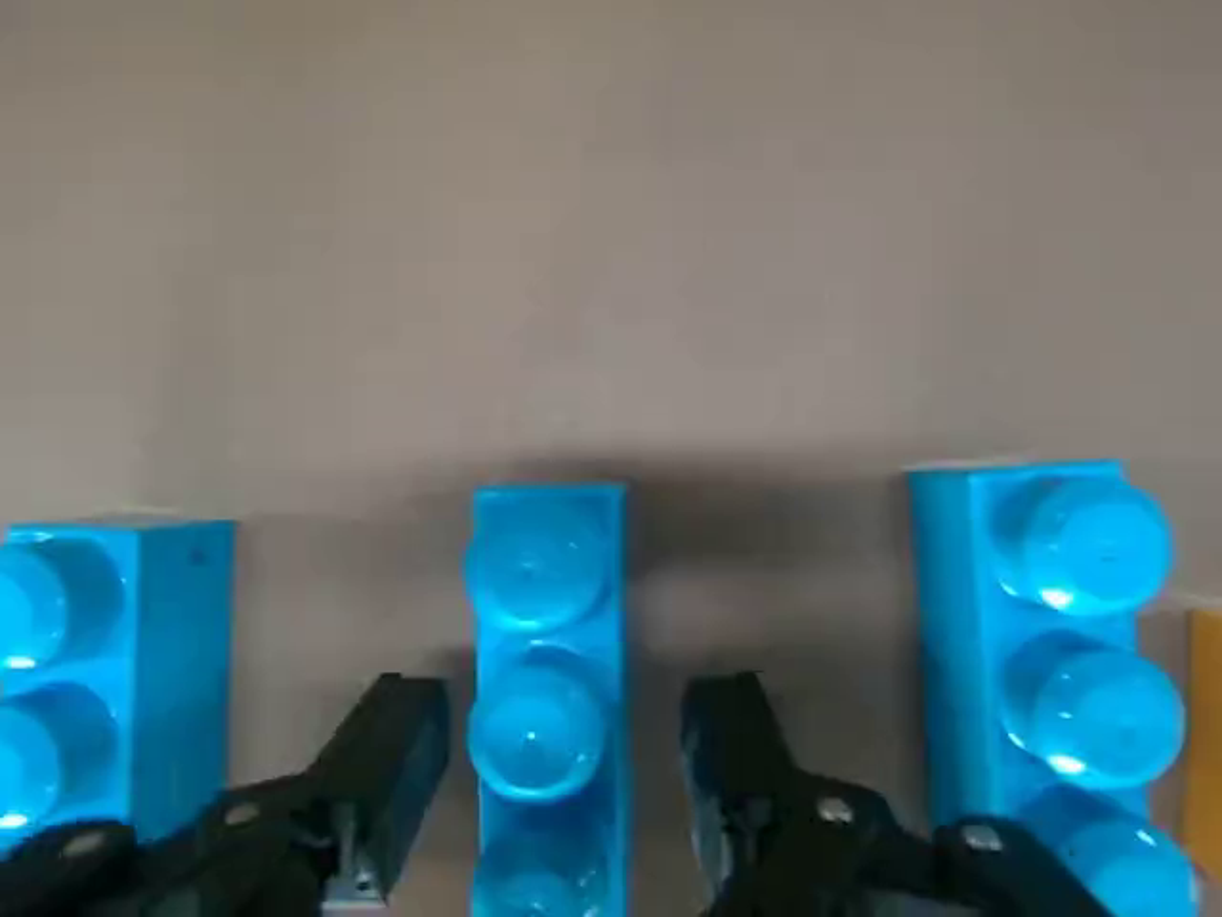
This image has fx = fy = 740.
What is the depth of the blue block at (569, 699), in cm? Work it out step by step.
True span ~ 3.0 cm
Endpoints: (475, 701), (624, 699)
Span in pixels = sqrt((624 - 475)**2 + (701 - 699)**2) = 149 px
Distance = focal length * true span / span in pixels = 740 * 3.0 / 149 = 14.9 cm
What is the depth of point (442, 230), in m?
0.20
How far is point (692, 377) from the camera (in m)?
0.19
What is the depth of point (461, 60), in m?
0.19
